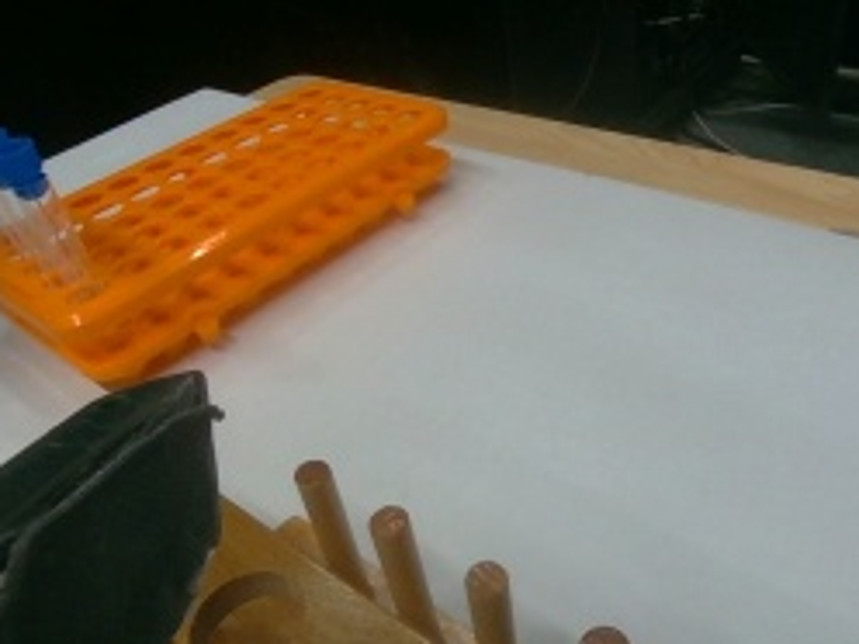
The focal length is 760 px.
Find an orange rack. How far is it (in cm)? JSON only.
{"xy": [206, 223], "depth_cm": 36.8}
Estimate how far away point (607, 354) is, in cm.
32.8
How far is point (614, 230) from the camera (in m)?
0.404
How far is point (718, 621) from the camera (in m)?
0.228
